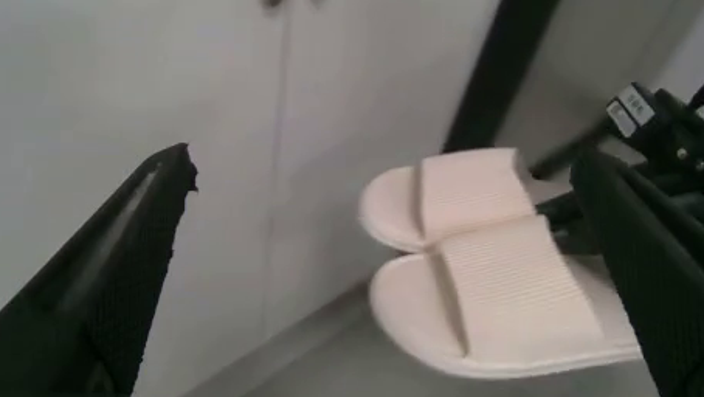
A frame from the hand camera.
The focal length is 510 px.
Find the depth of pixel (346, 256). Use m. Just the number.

0.628

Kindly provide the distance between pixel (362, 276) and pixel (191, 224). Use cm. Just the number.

35.7

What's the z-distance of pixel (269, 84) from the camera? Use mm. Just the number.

363

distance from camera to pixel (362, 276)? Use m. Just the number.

0.705

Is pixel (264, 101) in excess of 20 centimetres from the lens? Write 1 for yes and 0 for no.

1

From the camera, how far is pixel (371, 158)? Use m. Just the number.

0.532

